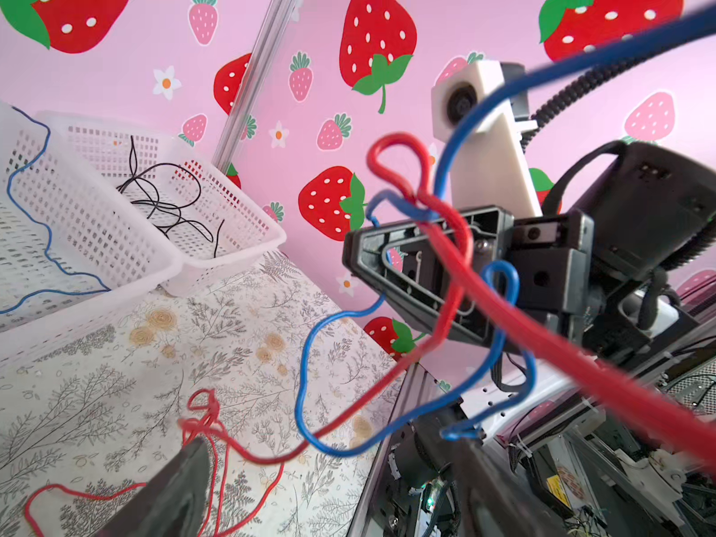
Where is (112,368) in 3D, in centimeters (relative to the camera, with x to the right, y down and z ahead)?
(-29.1, 11.0, 32.8)

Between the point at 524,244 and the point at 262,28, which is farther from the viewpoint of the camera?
the point at 262,28

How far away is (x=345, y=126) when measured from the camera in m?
0.713

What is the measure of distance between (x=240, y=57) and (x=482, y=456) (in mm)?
868

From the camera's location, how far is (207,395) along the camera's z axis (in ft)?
1.226

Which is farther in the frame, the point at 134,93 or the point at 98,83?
the point at 134,93

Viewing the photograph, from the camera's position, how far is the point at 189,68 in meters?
0.621

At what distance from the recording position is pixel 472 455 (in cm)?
8.3

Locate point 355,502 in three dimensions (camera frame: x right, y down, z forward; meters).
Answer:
(-0.004, 0.298, 0.397)

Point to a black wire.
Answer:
(133,158)

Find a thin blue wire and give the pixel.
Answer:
(300, 398)

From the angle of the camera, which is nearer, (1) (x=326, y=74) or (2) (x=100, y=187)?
(2) (x=100, y=187)

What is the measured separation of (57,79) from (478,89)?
645 mm

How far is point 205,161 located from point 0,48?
298mm

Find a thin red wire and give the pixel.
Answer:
(398, 137)

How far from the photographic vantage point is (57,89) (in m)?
0.459

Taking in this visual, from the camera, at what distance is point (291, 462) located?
38.1cm

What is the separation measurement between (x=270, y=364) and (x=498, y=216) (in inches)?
16.72

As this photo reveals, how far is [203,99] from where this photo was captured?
0.691 metres

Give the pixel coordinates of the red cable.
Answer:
(568, 346)

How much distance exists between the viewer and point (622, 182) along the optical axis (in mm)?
196
